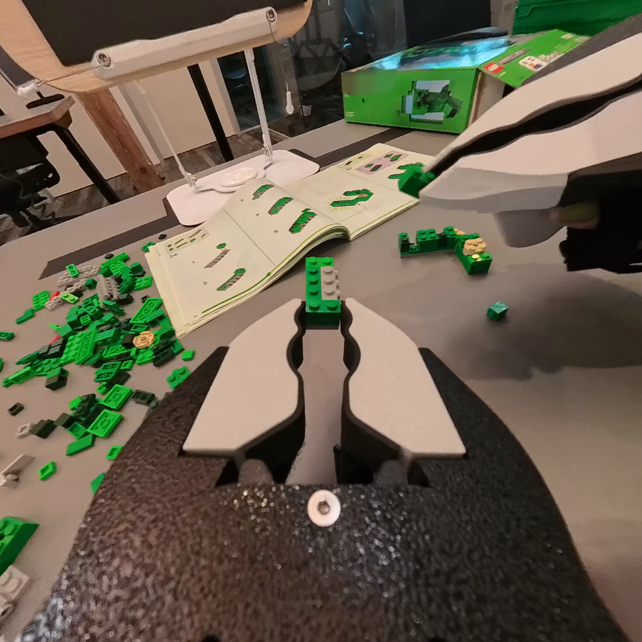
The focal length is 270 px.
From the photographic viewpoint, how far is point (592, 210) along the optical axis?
0.106 metres

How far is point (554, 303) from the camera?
7.57 inches

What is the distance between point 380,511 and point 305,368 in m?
0.145

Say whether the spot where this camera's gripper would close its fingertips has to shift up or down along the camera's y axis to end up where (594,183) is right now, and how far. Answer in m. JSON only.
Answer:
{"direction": "up", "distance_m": 0.039}

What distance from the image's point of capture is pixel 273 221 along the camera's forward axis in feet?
0.967

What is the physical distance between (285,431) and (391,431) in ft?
0.088

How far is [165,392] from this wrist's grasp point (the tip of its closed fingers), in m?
0.143

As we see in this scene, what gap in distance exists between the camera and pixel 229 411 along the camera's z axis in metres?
0.072

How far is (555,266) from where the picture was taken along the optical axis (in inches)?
8.42

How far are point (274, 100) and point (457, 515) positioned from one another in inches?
170.48

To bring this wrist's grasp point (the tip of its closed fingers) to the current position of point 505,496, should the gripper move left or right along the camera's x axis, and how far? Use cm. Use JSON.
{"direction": "right", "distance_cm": 3.8}

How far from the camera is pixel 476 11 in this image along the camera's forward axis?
3.435 ft

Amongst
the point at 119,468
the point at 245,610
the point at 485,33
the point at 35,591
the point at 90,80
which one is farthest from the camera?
the point at 485,33

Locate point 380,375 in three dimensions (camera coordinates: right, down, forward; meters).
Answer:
(0.018, 0.017, 0.084)

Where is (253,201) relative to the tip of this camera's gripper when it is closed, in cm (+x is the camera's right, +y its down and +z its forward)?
(-8.4, -13.8, 18.8)

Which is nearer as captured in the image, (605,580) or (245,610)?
(245,610)

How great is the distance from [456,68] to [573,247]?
402mm

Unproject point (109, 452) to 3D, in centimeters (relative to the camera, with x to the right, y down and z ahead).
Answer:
(-13.5, 8.4, 17.2)

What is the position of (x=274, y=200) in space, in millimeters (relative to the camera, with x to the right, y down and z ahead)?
(-55, -140, 315)

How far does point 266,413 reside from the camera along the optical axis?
2.82 inches

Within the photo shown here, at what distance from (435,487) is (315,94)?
3.286 metres

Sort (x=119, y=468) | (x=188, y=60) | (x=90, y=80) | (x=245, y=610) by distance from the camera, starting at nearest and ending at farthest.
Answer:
1. (x=245, y=610)
2. (x=119, y=468)
3. (x=90, y=80)
4. (x=188, y=60)

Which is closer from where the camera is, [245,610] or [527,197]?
[245,610]

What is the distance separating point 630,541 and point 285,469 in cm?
15.4

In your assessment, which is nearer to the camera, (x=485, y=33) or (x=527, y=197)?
(x=527, y=197)

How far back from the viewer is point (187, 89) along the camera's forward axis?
2862 mm

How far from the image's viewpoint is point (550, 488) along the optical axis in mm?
127
